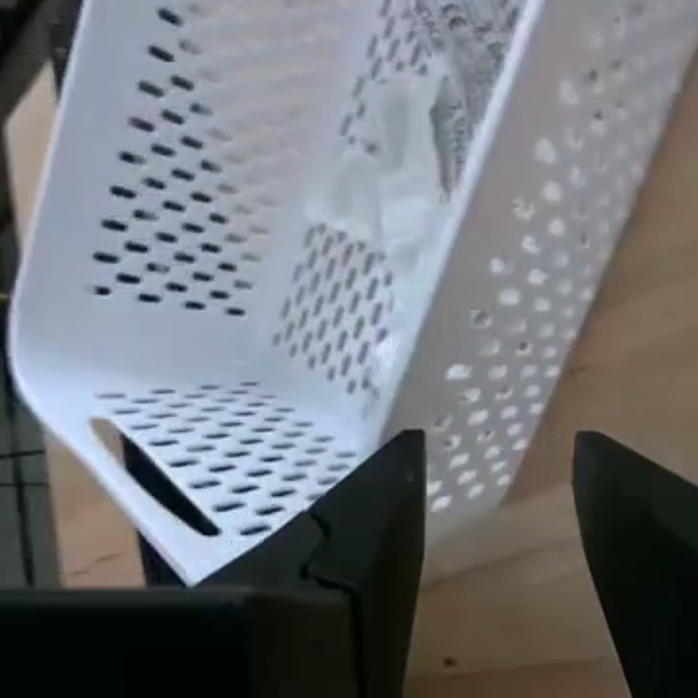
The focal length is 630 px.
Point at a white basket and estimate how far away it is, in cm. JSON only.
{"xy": [212, 317], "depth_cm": 23.5}
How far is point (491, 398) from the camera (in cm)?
15.3
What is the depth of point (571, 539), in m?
0.174
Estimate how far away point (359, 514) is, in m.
0.072
